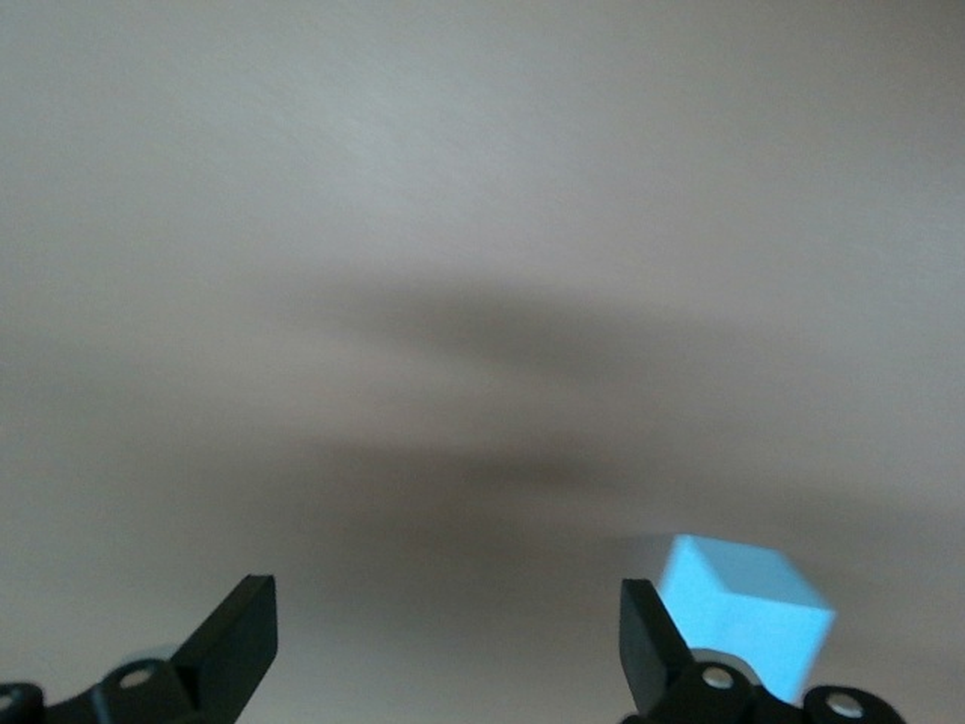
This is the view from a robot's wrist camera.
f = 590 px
**Question:** remaining gripper advance to the blue block (metres)?
**Answer:** approximately 0.117m

**Question:** How far across, left or right, is the blue block from the jaws (metres)?
**Answer:** right by 0.134m

